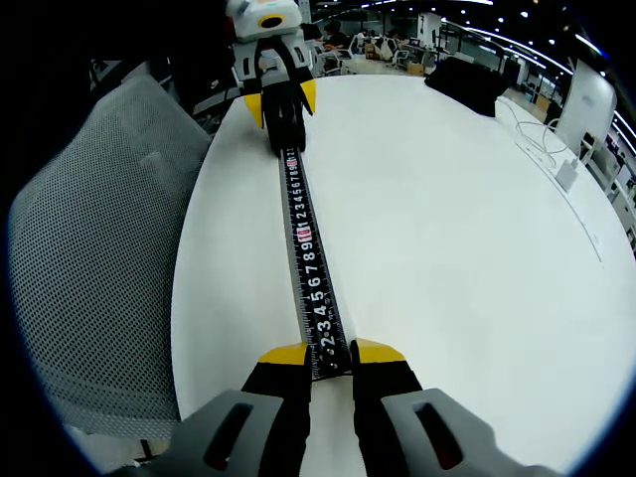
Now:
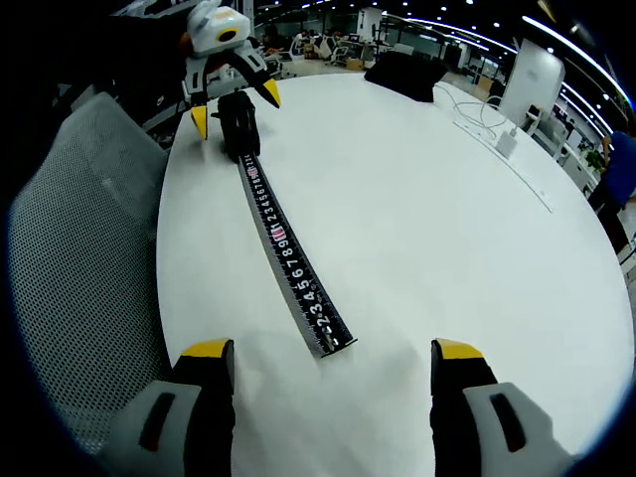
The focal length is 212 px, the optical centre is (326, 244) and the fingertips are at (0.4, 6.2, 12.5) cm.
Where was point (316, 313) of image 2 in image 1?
[323, 331]
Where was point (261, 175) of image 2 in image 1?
[300, 168]
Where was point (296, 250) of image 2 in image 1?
[318, 257]
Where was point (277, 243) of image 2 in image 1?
[300, 245]
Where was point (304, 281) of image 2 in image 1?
[319, 293]
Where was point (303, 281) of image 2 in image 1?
[318, 292]
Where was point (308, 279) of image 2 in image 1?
[323, 291]
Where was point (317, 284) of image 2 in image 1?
[331, 299]
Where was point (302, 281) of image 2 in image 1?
[317, 292]
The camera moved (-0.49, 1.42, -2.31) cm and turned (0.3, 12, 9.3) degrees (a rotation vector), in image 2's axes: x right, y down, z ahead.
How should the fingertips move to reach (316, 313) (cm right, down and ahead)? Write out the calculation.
In image 1: (323, 331)
Lens distortion: too large to triangulate
Depth by eye ~ 13.3 cm
Right of the camera ~ -0.6 cm
Down from the camera ~ 4.5 cm
Offset = (right, down, depth) - fingertips = (-0.6, 4.5, 13.3) - (0.4, 6.2, 12.5) = (-1.0, -1.7, 0.8) cm
Would the fingertips close on that exact spot? maybe
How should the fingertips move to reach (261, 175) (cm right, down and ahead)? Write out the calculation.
In image 1: (300, 168)
Lens distortion: too large to triangulate
Depth by eye ~ 21.6 cm
Right of the camera ~ -7.1 cm
Down from the camera ~ -7.6 cm
Offset = (right, down, depth) - fingertips = (-7.1, -7.6, 21.6) - (0.4, 6.2, 12.5) = (-7.5, -13.8, 9.1) cm
Would the fingertips close on that exact spot? no
